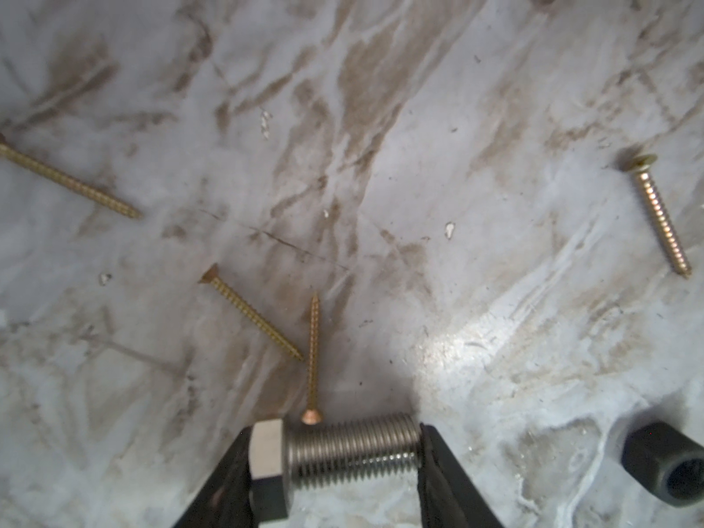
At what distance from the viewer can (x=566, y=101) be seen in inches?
3.34

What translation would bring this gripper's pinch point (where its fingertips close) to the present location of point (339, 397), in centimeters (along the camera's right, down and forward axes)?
(-0.1, -1.3, 0.5)

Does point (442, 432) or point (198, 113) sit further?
point (442, 432)

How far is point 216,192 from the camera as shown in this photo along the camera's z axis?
0.084 m

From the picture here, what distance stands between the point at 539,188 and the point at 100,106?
0.123 metres

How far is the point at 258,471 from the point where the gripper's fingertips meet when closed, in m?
0.029

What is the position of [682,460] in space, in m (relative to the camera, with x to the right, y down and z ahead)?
(0.103, 0.057, 0.094)

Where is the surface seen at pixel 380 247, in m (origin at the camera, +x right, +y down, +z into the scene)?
(0.008, -0.004, 0.089)

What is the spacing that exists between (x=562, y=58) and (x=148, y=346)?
0.141 metres

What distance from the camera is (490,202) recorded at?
0.088m

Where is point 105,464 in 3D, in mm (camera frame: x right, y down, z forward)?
(-85, 65, 97)

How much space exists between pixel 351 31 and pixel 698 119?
0.323 ft

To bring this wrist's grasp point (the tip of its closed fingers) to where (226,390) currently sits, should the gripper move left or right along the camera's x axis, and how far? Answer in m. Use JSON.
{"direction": "left", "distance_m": 0.037}

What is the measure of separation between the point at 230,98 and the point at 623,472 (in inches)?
6.84

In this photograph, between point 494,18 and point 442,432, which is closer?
point 494,18

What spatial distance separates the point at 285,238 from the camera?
0.286 ft

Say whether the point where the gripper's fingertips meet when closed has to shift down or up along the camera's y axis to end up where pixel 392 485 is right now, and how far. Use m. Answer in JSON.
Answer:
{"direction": "down", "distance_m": 0.019}

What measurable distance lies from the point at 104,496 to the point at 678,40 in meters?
0.219

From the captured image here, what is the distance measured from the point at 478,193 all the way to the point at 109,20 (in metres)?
0.106

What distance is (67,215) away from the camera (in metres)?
0.083

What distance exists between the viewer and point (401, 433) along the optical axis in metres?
0.086

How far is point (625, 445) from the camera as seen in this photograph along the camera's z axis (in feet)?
0.342

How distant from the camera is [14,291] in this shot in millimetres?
86

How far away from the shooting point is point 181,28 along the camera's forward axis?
0.077 meters
